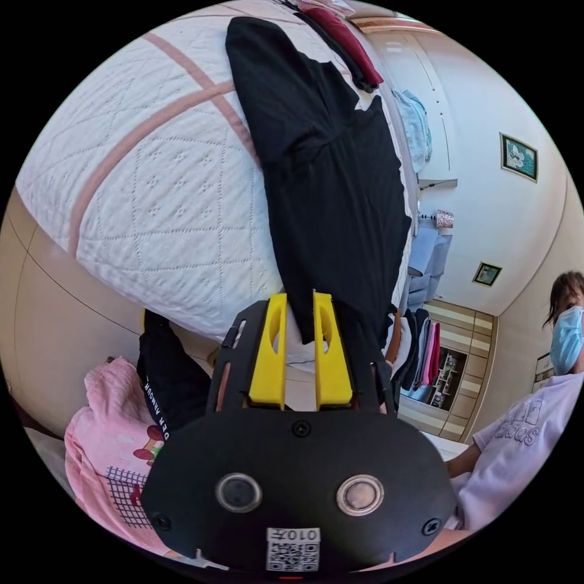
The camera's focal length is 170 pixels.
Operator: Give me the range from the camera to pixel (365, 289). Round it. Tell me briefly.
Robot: About 15 inches.
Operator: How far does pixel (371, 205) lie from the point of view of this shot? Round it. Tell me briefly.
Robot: Estimated at 13 inches.
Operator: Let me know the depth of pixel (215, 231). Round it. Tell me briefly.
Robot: I'd estimate 5 inches.
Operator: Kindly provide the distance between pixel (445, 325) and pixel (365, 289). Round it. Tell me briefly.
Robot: Around 172 inches.
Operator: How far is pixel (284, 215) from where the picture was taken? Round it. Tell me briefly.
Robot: The depth is 6 inches.
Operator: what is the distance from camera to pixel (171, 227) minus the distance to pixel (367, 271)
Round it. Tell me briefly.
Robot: My estimate is -10 inches.
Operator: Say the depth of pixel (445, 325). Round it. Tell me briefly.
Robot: It's about 119 inches away.
